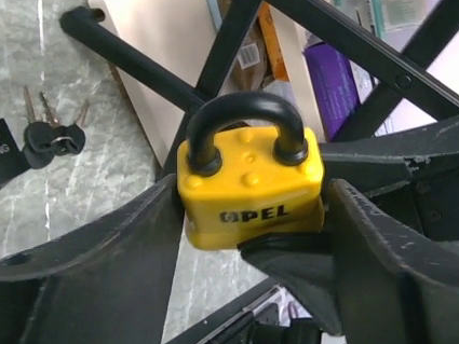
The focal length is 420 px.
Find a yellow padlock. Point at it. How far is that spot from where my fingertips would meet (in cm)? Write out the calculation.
Where the fingertips would meet: at (257, 184), depth: about 14.9 cm
Yellow padlock: at (250, 180), depth: about 12.4 cm
Ahead = object depth - fingertip depth = 12.4 - 14.9 = -2.5 cm
Right of the fingertips: about -0.1 cm
Down from the fingertips: about -0.4 cm
Total distance = sqrt(ahead^2 + right^2 + down^2) = sqrt((-2.5)^2 + (-0.1)^2 + (-0.4)^2) = 2.5 cm
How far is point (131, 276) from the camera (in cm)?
9.1
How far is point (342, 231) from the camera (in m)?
0.119
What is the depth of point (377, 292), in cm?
8.2
